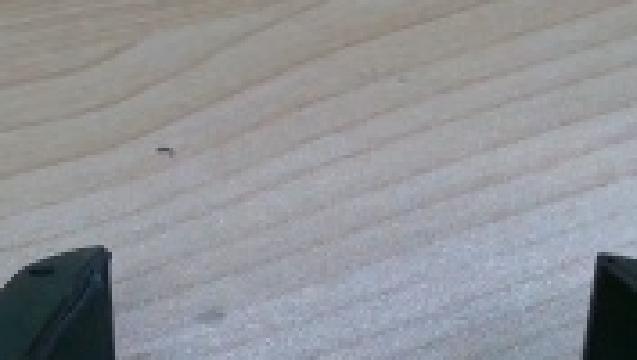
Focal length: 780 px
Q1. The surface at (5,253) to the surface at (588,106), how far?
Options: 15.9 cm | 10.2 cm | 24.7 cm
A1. 10.2 cm

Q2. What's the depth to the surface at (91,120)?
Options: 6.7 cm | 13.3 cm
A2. 13.3 cm

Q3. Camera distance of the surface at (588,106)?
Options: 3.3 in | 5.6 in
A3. 5.6 in

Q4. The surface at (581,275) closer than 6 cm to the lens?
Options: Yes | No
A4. No

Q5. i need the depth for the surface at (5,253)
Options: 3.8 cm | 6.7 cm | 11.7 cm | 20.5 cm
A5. 11.7 cm

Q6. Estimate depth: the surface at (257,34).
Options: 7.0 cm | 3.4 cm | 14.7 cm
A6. 14.7 cm

